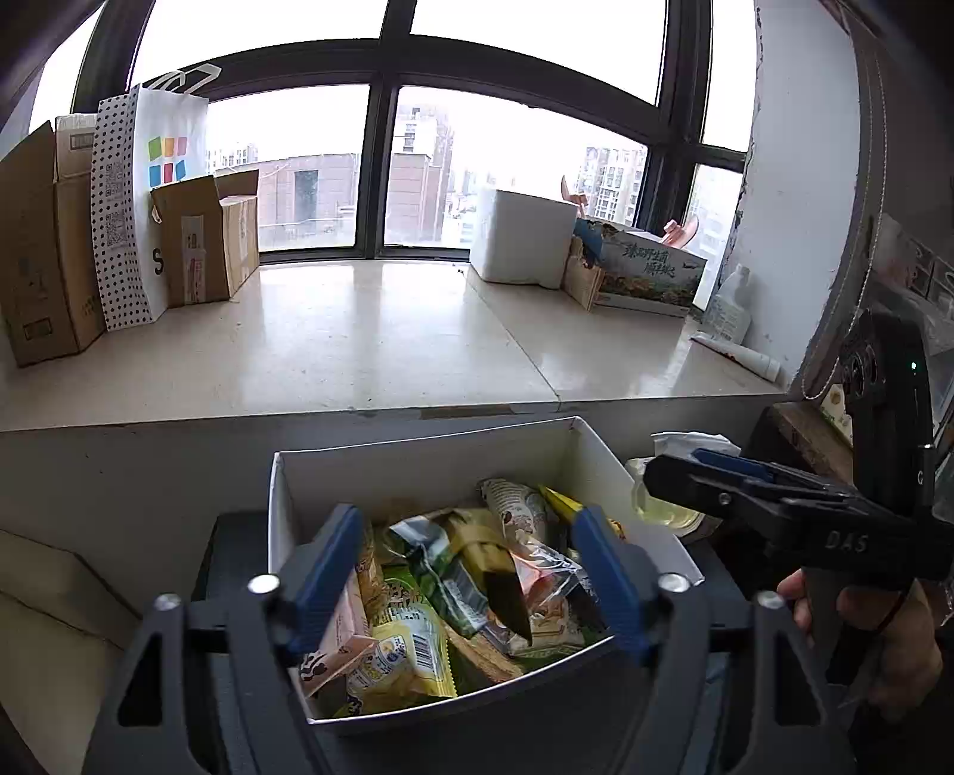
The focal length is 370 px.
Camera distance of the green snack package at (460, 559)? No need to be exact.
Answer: 0.28 m
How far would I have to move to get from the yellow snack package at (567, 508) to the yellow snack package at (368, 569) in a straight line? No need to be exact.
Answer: 0.18 m
